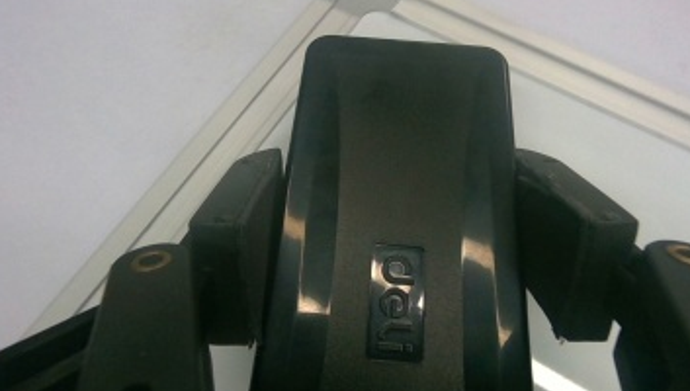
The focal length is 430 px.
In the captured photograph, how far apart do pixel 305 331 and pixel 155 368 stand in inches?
1.08

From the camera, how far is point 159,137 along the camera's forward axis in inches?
5.19

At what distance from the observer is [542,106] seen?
0.132m

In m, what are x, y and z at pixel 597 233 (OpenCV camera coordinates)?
(0.040, 0.006, 0.066)

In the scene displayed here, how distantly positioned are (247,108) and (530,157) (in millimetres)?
86

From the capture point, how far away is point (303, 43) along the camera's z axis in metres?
0.145

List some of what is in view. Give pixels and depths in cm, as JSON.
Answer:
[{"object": "black eraser", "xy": [399, 235], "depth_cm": 7.7}, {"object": "whiteboard", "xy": [634, 165], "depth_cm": 12.4}]

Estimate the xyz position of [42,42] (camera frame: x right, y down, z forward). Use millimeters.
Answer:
(-104, -53, 147)

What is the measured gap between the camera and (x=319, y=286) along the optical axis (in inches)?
2.93

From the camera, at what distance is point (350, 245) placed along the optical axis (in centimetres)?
7.7

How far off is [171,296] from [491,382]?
51 millimetres

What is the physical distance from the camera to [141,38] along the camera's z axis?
0.485 ft

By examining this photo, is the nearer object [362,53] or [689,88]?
[362,53]

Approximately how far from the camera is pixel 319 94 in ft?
0.292

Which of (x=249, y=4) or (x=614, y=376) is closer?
(x=614, y=376)

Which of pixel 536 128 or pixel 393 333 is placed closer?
pixel 393 333

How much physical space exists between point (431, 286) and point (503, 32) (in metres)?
0.106

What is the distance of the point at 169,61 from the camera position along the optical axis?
0.144 metres
